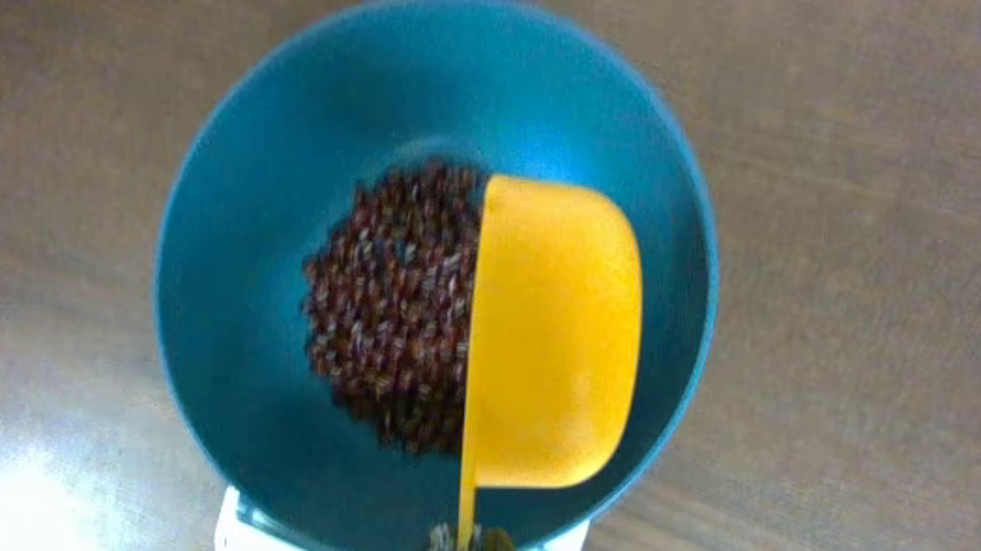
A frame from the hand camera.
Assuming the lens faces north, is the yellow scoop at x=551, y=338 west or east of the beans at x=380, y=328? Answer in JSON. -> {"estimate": "east"}
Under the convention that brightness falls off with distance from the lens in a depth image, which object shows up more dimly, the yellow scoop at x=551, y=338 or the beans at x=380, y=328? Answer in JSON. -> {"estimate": "the beans"}
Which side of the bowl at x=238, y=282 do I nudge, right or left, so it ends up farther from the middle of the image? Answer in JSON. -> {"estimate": "right"}
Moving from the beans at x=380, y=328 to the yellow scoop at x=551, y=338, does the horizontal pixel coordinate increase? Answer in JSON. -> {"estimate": "yes"}
